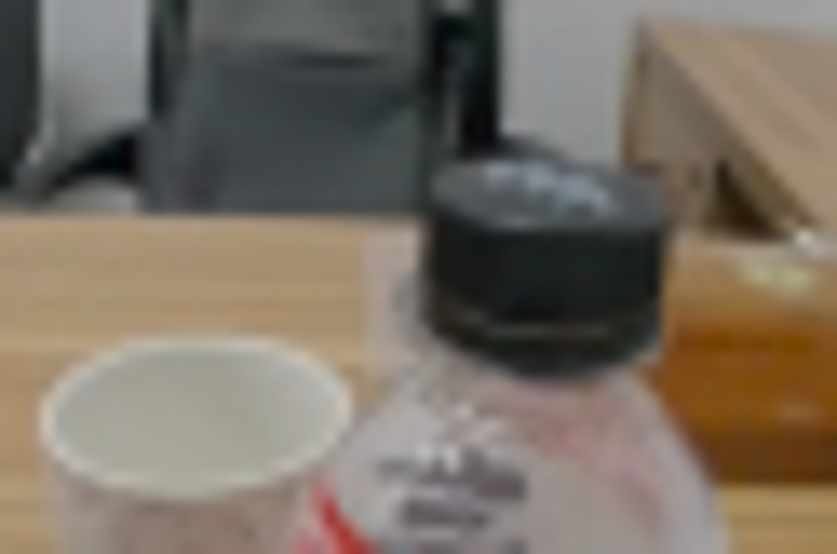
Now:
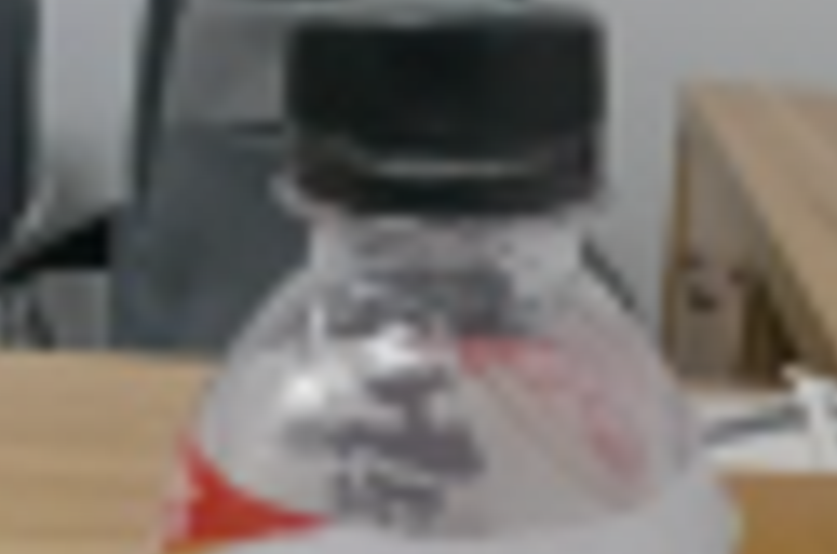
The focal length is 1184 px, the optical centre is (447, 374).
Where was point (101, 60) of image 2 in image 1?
out of view
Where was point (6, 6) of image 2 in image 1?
out of view
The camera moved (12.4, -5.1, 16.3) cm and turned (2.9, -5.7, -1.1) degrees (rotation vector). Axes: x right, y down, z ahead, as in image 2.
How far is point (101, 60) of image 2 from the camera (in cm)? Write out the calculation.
Same point in image 1: out of view, so can't triangulate
Depth ≈ 156.0 cm
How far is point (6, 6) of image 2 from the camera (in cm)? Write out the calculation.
Same point in image 1: out of view, so can't triangulate
Depth ≈ 132.4 cm
